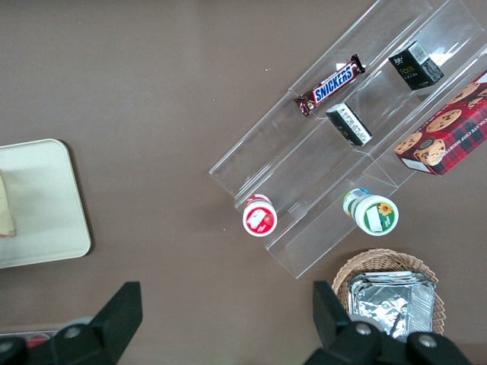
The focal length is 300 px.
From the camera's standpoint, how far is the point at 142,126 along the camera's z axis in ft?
2.006

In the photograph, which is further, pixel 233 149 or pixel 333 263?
pixel 333 263

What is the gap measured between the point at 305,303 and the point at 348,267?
0.427 ft

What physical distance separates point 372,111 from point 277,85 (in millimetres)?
196

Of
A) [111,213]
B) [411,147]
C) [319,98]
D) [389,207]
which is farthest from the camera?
[111,213]

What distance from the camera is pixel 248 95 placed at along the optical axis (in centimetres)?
60.3

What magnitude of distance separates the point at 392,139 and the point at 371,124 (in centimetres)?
10.0

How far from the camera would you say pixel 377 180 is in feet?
1.797

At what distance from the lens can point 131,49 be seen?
587mm

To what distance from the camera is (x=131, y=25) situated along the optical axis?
0.581 meters

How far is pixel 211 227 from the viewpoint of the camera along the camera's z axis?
0.644m

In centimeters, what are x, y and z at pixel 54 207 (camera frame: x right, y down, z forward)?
(-40.2, 5.6, 63.4)

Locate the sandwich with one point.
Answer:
(5, 210)

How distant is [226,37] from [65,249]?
1.810ft

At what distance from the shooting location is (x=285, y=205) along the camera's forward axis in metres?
0.631

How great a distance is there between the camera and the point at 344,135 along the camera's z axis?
488 mm

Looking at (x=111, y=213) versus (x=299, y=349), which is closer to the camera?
(x=111, y=213)

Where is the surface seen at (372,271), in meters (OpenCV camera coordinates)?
(0.260, 0.192, 0.639)
